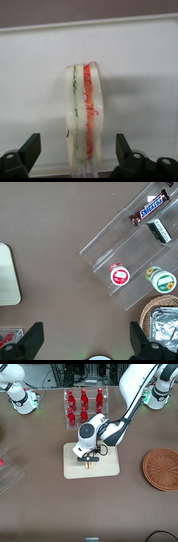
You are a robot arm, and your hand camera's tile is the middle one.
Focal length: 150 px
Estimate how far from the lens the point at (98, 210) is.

The depth is 54.5cm.

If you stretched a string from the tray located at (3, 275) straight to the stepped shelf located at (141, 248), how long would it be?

56.2cm

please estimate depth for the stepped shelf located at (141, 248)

Its depth is about 57.1cm.

